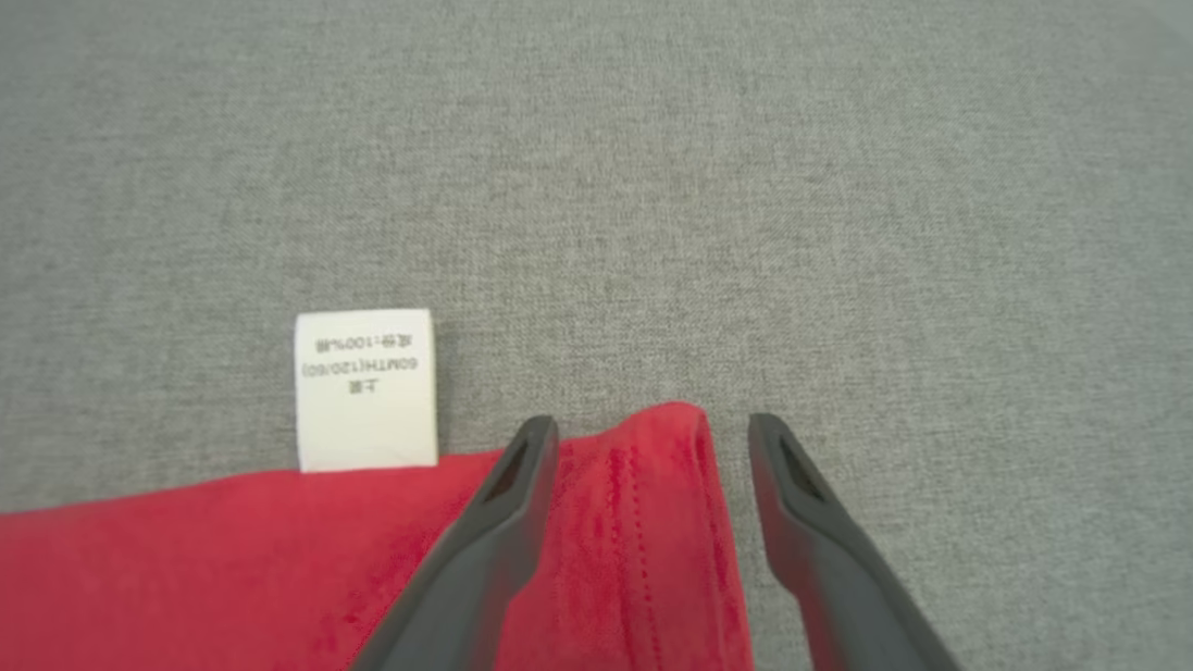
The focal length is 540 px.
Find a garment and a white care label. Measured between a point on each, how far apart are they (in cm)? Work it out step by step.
Garment: at (154, 618), depth ≈ 9.9 cm
White care label: at (367, 373), depth ≈ 10.8 cm
Offset in the image plane ≈ 6.0 cm
Depth offset = 10.8 − 9.9 = 0.9 cm
Total distance = √(offset in the image plane² + depth offset²) = √(6.0² + 0.9²) = 6.1 cm
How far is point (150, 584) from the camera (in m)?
0.10
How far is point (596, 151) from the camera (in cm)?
14.4
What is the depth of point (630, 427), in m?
0.12
